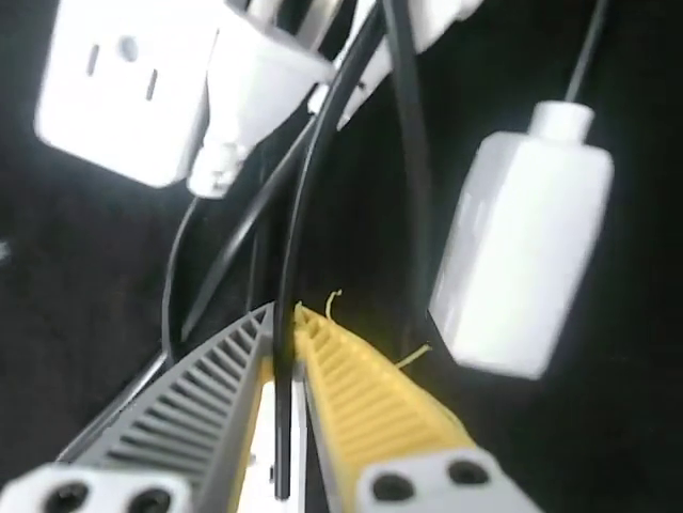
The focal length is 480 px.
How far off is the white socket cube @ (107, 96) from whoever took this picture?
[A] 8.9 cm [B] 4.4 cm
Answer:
[A]
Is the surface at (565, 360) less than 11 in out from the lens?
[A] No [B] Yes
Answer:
[B]
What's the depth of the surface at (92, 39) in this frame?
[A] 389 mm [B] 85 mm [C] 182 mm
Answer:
[B]
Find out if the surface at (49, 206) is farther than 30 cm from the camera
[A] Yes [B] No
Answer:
[B]
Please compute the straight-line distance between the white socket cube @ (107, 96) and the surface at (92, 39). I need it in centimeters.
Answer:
1.0 cm
